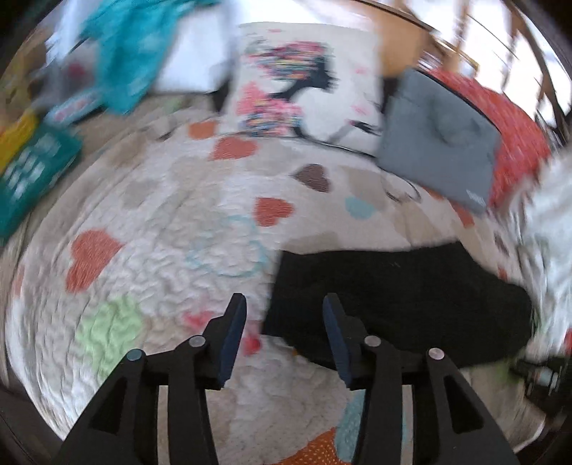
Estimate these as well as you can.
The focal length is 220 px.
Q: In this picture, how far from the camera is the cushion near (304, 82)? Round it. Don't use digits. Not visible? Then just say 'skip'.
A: fifteen inches
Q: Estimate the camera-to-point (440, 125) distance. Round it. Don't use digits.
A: fifteen inches
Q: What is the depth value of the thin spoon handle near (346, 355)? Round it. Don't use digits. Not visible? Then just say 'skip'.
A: skip
